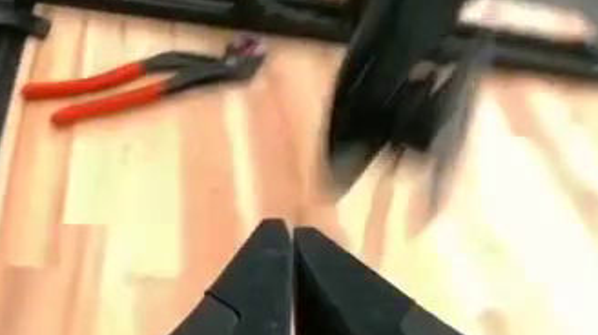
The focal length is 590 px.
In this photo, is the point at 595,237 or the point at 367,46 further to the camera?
the point at 595,237

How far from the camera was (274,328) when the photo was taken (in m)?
0.067

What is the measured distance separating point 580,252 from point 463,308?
155 millimetres

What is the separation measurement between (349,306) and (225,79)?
49.9cm

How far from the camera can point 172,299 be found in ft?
1.268

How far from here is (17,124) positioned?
0.442 meters

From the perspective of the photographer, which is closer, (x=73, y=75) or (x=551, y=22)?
(x=73, y=75)

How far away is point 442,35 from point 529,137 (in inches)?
19.03

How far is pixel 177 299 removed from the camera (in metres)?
0.388

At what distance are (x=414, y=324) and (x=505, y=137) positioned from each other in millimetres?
605

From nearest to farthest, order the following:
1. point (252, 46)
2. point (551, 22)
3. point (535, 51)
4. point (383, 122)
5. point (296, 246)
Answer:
point (296, 246) → point (383, 122) → point (252, 46) → point (535, 51) → point (551, 22)

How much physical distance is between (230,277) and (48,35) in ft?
1.702

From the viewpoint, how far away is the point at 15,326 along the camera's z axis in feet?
1.110

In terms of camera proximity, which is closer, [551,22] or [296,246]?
[296,246]

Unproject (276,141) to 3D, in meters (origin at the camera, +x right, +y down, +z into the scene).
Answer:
(-0.022, -0.024, 0.524)

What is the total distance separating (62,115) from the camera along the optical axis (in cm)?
45.1

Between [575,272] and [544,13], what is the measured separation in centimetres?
48.2

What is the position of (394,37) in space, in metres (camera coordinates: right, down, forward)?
(0.032, -0.044, 0.202)

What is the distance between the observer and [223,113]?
0.526m

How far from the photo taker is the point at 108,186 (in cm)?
43.2

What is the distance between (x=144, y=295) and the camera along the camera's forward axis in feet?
1.249

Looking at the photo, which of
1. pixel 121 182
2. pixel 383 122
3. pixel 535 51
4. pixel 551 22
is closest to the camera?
pixel 383 122

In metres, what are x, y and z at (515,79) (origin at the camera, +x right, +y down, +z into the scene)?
(0.256, -0.107, 0.734)
